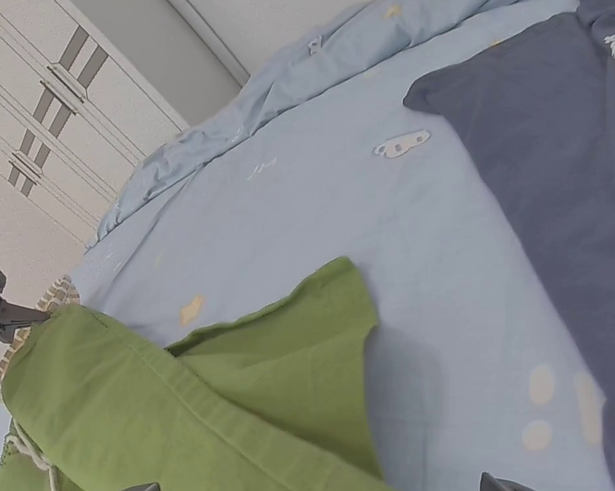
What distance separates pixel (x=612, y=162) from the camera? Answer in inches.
5.6
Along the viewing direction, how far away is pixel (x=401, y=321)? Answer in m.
0.161
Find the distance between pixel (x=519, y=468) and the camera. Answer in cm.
8.5
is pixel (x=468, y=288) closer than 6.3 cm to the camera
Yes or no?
No
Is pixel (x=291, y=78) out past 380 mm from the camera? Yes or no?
Yes
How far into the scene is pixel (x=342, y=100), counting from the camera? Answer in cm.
49.1
